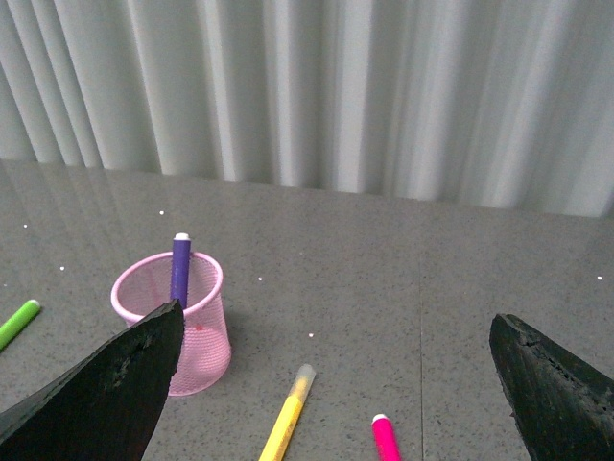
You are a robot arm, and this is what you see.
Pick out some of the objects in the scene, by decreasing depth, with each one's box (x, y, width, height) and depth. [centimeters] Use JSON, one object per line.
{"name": "gray curtain", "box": [0, 0, 614, 217], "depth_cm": 58.8}
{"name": "green marker", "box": [0, 300, 40, 51], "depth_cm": 41.0}
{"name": "purple marker", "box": [170, 233, 21, 76], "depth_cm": 33.3}
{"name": "yellow marker", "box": [259, 364, 57, 97], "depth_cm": 32.7}
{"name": "pink mesh cup", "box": [111, 252, 120, 144], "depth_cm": 32.3}
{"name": "pink marker", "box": [371, 414, 31, 47], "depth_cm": 28.6}

